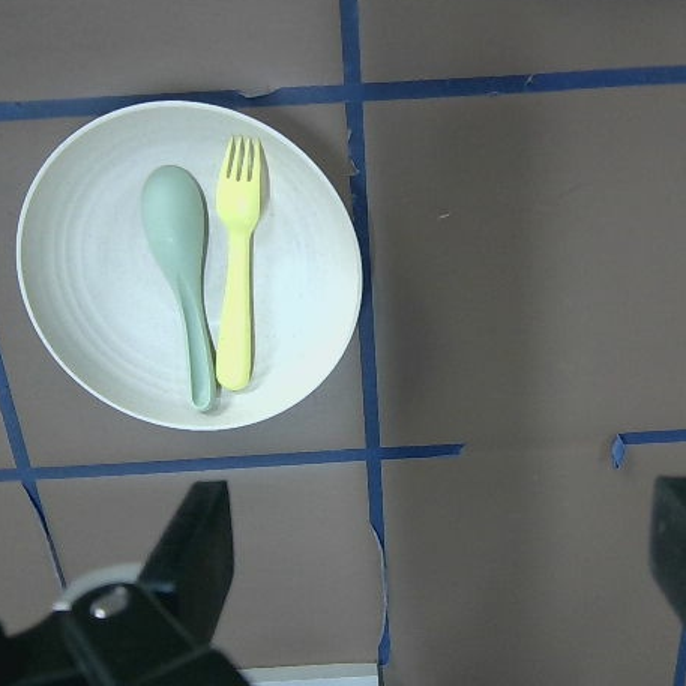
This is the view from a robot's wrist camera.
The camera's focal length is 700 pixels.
sideways move needed to align with the pale-yellow fork? (Unit: centimetres) Leave out the unit. Use signs: + is left. 10.9
would 58 cm of forward travel leave the gripper short of the grey-green spoon No.
Tell me how to nudge the arm so it's aiming right at the grey-green spoon. (Unit: centimetres) Leave out the unit. Use signs: + is left and down. [13.5, -1.8]
In this picture, how far from the camera is the pale-yellow fork? (Unit: centimetres) Leave out the unit. 42.2
